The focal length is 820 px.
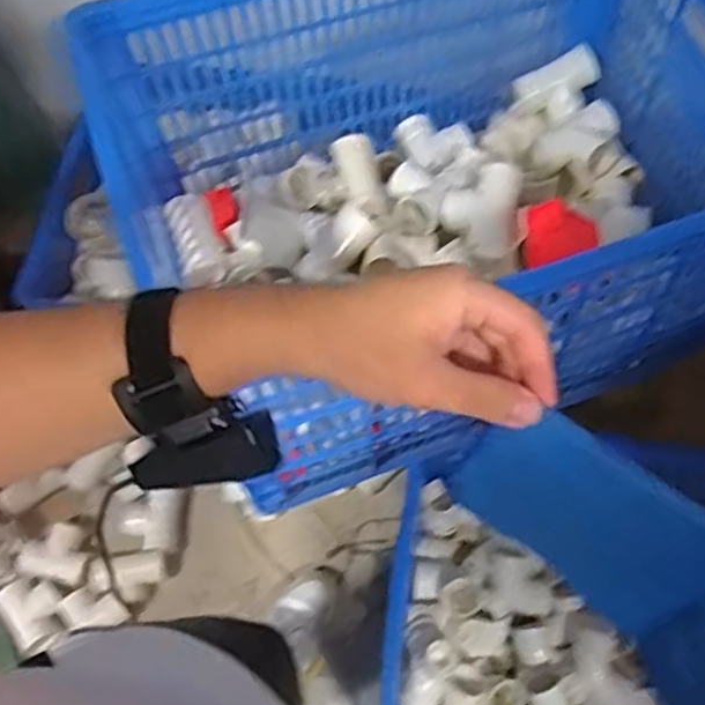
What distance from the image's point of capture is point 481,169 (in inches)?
39.21

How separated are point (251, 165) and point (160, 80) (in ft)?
0.656

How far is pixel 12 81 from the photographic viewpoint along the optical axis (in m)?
1.325

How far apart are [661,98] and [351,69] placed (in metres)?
0.396

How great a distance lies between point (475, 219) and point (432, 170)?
12.0 cm

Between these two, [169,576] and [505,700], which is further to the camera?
[169,576]

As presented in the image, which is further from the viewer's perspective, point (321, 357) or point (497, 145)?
point (497, 145)

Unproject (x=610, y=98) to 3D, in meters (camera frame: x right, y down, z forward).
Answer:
(0.353, -0.347, 1.084)

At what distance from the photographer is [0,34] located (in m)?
1.261

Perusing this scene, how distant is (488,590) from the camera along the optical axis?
1.169m

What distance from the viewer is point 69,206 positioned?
4.246ft

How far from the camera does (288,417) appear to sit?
83.2 centimetres

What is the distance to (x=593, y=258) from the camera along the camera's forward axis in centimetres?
71.3

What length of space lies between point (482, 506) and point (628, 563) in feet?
0.275

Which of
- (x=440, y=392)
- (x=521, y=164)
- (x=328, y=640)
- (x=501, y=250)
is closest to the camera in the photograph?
(x=440, y=392)

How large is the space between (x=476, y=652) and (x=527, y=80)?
2.674 ft

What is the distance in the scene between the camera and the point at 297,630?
1302 millimetres

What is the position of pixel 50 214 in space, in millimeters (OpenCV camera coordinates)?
(-474, -219, 1333)

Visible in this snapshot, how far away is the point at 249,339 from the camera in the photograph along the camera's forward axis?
378mm

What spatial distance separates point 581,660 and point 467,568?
0.663ft

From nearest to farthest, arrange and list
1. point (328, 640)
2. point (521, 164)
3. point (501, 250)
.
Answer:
point (501, 250) < point (521, 164) < point (328, 640)

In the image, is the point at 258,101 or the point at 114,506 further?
the point at 114,506

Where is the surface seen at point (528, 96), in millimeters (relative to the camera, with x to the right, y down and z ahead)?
(248, -360, 1126)
